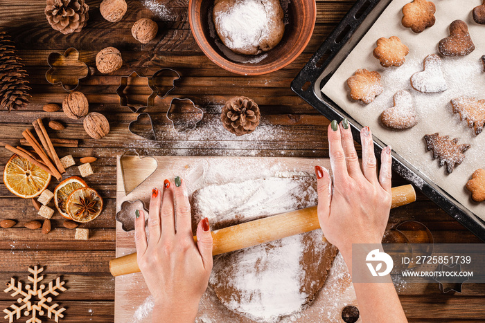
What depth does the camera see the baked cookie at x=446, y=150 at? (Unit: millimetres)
Measured from the camera, the baked cookie at x=446, y=150 is 560 mm away.

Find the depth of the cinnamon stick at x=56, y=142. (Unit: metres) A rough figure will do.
From the viewpoint of this photo, the cinnamon stick at x=56, y=142 is 0.61 m away.

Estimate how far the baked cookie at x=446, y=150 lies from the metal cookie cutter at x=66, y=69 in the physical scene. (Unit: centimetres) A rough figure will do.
distance from the metal cookie cutter at x=66, y=69 to the baked cookie at x=446, y=150 is roughly 56 cm

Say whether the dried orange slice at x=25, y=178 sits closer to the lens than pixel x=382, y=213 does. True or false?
False.

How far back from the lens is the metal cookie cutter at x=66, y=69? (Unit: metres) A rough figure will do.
The depth of the metal cookie cutter at x=66, y=69 is 0.61 m.

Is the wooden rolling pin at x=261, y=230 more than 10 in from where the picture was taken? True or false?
True.

